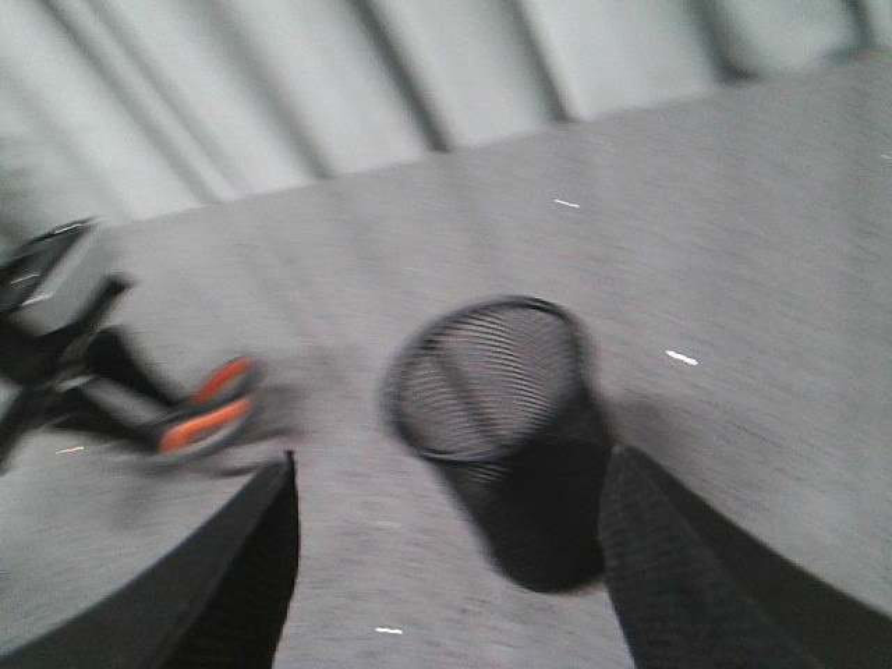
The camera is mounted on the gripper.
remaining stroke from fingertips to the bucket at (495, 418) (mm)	198
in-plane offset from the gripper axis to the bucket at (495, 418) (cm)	right by 2.4, then down by 9.2
